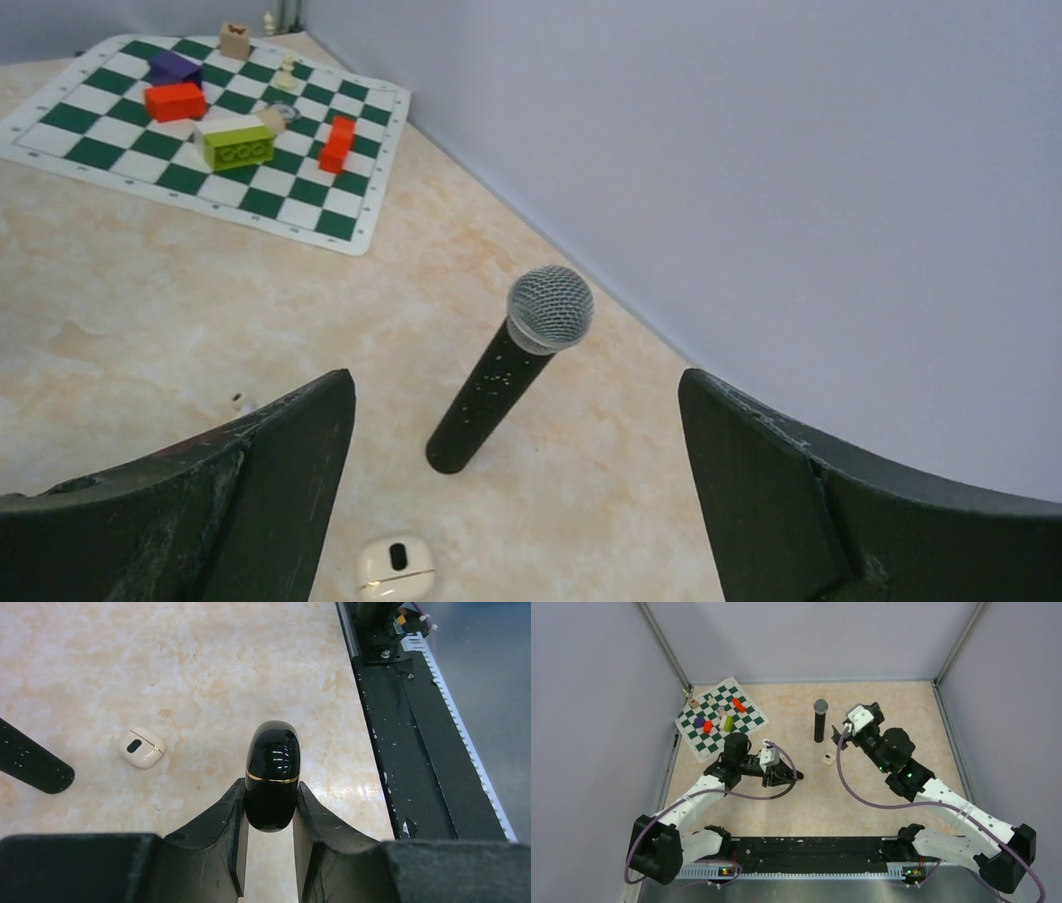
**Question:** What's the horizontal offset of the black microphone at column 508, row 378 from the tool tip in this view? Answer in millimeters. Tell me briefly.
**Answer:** Close to 11 mm to the left.

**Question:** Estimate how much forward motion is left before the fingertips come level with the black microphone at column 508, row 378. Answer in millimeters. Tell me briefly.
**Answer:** Something like 108 mm.

